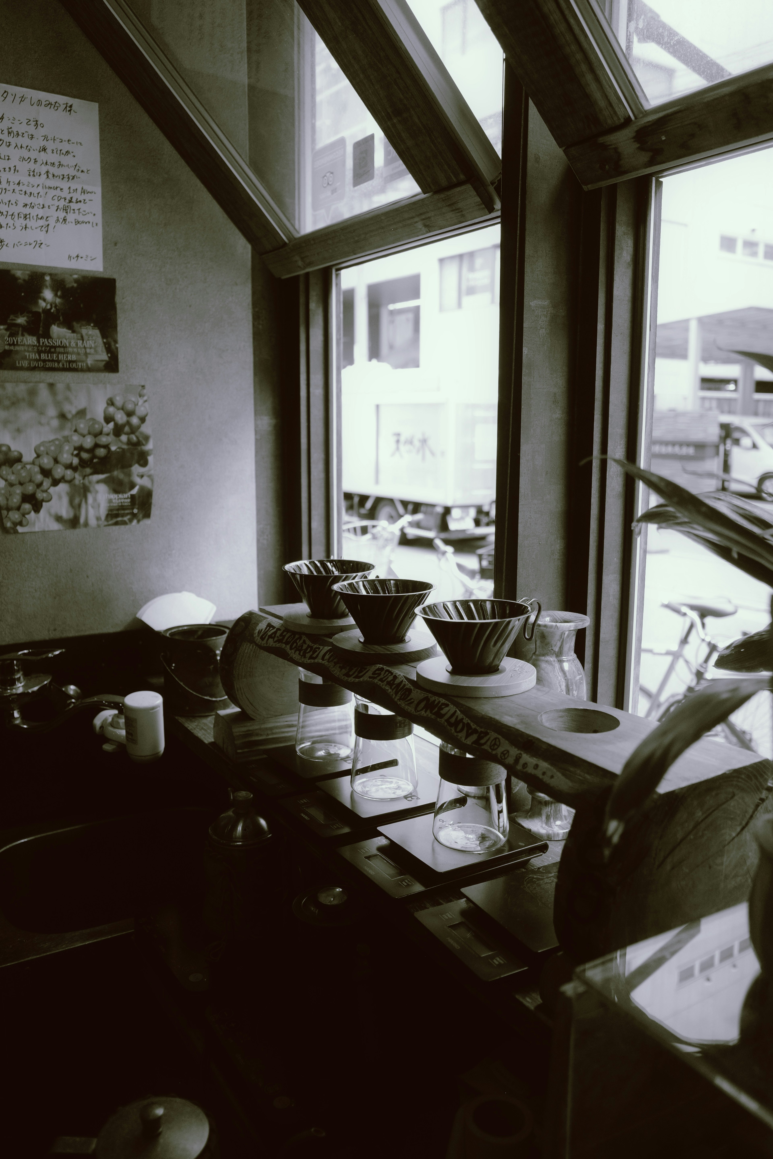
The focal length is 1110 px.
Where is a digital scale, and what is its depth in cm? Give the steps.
Location: (456, 859)
Edges: (379, 832), (545, 852)
Size in pixels = sqrt((545 - 379)^2 + (852 - 832)^2) = 167 px
Real size ≈ 18.7 cm
Depth = focal length * real size / size in pixels = 1110 * 18.7 / 167 = 124.3 cm
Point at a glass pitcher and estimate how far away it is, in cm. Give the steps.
Location: (555, 653)
Edges: (548, 612), (566, 695)
Size in pixels = sqrt((566 - 548)^2 + (695 - 612)^2) = 85 px
Real size ≈ 10.0 cm
Depth = focal length * real size / size in pixels = 1110 * 10.0 / 85 = 130.6 cm
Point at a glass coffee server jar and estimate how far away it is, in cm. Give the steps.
Location: (471, 803)
Edges: (461, 749), (479, 852)
Size in pixels = sqrt((479 - 461)^2 + (852 - 749)^2) = 105 px
Real size ≈ 11.9 cm
Depth = focal length * real size / size in pixels = 1110 * 11.9 / 105 = 125.8 cm
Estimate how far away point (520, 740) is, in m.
1.042
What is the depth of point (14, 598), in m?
1.889
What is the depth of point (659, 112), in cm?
119.4
